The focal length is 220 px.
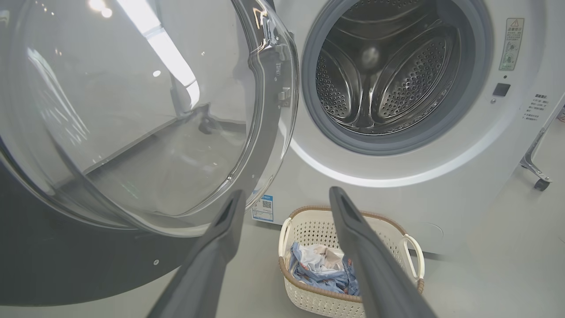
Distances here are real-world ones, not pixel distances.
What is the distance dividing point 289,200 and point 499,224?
761mm

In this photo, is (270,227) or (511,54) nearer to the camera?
(511,54)

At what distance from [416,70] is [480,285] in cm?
64.5

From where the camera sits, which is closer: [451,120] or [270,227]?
[451,120]

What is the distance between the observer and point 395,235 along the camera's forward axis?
523mm

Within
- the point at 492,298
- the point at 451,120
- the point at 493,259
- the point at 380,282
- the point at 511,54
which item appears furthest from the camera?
the point at 493,259

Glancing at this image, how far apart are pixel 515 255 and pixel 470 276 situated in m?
0.206

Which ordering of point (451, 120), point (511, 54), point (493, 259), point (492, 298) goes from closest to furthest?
point (511, 54)
point (451, 120)
point (492, 298)
point (493, 259)

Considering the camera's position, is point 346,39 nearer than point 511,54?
No

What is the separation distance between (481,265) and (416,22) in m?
0.724

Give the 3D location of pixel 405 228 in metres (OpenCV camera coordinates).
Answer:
(0.321, 0.159, 0.561)

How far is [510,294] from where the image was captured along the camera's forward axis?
52.2 cm

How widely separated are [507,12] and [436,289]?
1.971ft

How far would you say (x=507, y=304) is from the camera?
499mm

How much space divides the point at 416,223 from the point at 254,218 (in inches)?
17.83

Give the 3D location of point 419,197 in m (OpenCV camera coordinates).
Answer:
(0.322, 0.072, 0.507)

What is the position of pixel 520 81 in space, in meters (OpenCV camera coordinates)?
(0.417, -0.151, 0.358)

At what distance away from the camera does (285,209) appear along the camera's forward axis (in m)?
0.624

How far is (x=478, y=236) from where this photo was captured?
0.683m

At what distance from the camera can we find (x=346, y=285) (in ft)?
1.617

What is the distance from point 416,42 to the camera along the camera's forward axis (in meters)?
0.634

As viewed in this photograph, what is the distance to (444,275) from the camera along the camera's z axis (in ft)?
1.866

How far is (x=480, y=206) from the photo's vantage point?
483 mm
